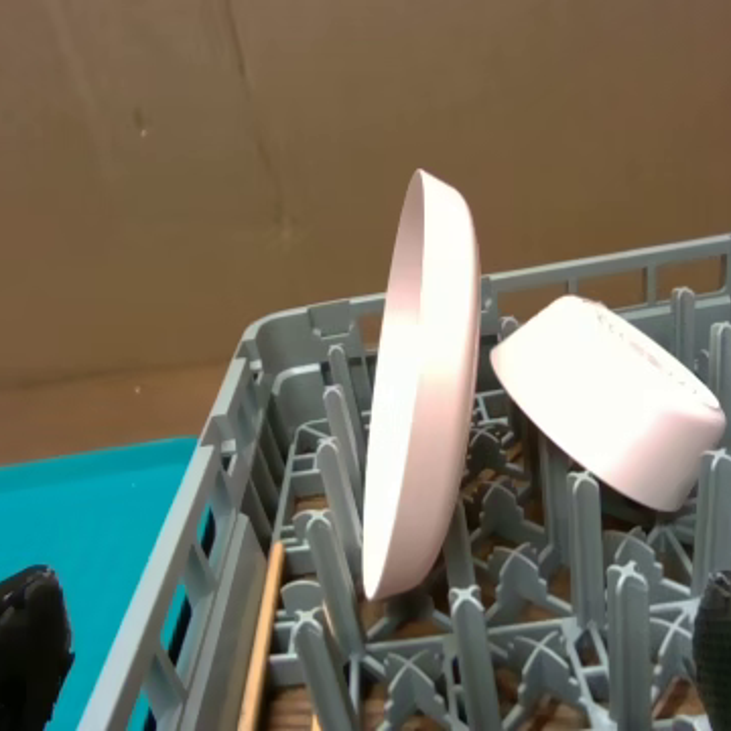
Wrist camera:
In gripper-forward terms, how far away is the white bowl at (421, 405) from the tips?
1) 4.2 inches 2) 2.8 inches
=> 1
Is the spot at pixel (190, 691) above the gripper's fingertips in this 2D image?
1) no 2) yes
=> 1
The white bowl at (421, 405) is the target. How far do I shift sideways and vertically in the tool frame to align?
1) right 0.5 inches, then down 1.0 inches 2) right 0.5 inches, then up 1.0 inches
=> 1
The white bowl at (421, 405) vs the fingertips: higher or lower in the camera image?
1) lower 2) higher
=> 2
